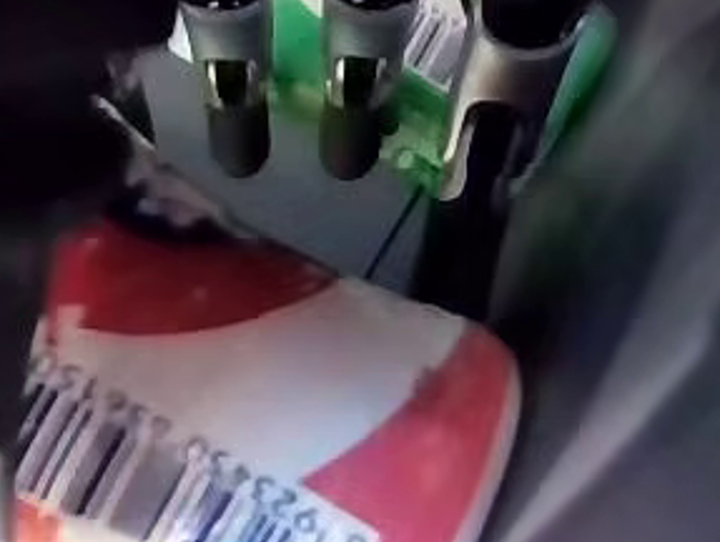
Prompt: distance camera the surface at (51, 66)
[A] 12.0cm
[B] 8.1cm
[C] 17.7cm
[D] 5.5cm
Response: D

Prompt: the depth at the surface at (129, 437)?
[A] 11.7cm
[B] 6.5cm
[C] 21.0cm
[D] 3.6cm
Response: A

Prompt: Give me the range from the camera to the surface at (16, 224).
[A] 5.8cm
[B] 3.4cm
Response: A

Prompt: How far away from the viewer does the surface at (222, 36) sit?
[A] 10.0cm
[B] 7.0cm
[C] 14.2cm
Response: C

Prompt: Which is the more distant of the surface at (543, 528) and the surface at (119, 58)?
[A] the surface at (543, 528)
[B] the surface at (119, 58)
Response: A

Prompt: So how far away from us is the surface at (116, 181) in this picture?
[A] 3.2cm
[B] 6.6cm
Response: B

